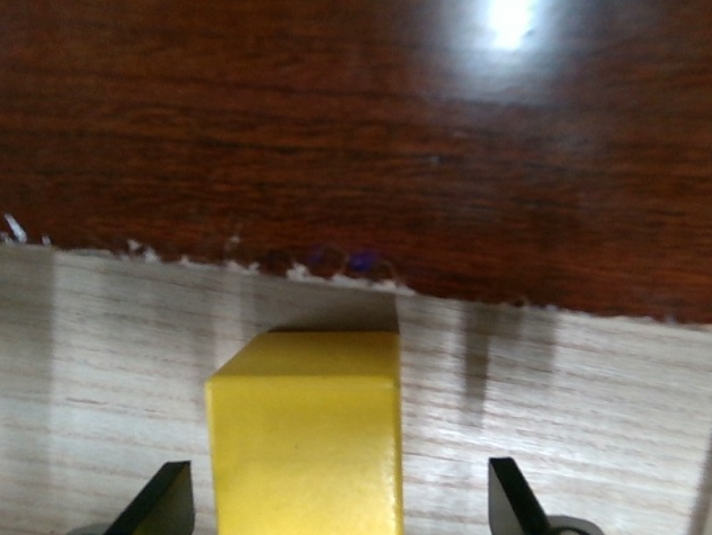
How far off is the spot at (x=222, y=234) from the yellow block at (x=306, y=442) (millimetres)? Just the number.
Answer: 64
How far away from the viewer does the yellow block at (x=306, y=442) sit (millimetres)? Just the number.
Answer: 128
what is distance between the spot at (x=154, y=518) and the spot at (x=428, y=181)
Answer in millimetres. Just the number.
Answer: 104
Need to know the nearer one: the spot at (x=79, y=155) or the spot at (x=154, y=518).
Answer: spot at (x=79, y=155)
